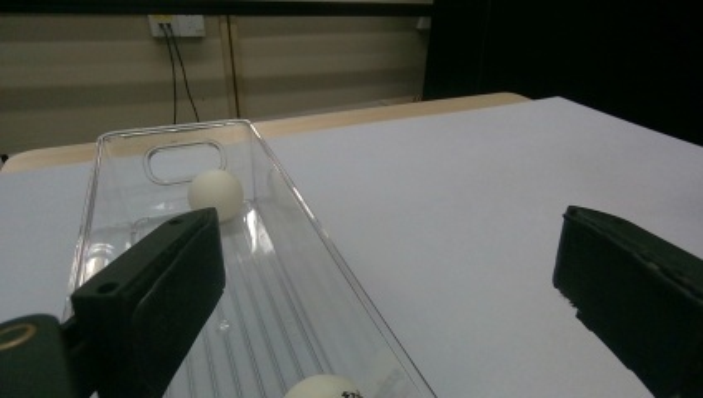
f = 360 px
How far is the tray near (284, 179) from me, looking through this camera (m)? Maybe 0.203 metres.
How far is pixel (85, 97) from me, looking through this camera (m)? Maybe 1.202 metres.
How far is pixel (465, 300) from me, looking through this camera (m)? Maybe 0.230 metres.
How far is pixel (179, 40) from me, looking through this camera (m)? Maybe 1.247 metres.
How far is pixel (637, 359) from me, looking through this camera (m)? Maybe 0.063 metres.
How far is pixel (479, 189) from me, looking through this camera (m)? Maybe 0.350 metres.
